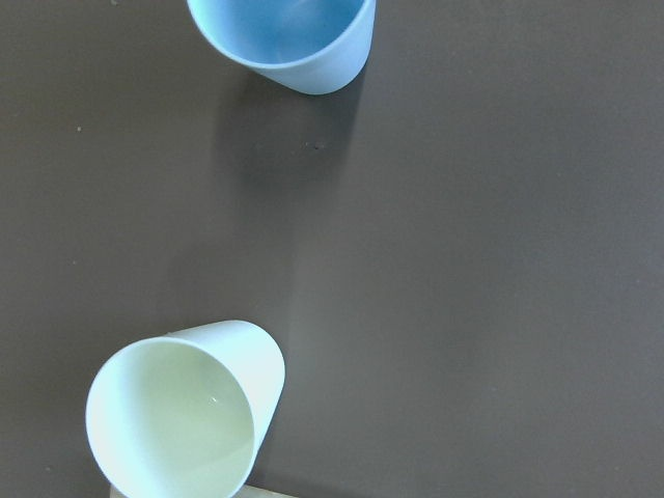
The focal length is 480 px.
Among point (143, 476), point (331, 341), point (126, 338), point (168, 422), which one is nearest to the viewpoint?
point (143, 476)

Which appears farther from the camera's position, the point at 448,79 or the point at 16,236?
the point at 16,236

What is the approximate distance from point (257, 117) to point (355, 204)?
0.074 meters

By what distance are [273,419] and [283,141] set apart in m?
0.159

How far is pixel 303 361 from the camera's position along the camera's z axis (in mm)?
273

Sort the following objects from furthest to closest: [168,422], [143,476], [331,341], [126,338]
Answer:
1. [126,338]
2. [331,341]
3. [168,422]
4. [143,476]

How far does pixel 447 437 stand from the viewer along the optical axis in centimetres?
26.2

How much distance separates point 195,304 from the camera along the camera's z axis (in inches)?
11.06

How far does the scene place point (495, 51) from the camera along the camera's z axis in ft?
0.810

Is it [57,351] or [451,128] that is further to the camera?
[57,351]

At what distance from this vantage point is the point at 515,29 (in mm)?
245

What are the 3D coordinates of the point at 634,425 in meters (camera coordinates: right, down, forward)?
(0.155, 0.092, 0.246)

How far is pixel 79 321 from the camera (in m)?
0.294

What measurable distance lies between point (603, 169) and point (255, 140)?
0.601ft

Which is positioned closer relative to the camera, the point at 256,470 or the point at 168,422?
the point at 168,422

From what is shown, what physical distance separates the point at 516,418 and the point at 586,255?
93mm

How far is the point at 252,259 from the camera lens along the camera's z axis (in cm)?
27.4

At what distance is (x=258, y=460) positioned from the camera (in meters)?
0.281

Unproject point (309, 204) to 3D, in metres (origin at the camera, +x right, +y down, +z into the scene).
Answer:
(-0.013, -0.024, 0.267)

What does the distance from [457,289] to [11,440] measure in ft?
0.970

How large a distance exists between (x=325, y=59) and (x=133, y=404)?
0.176 m

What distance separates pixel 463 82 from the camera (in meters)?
0.250

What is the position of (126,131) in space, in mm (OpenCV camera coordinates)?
(-122, -68, 282)
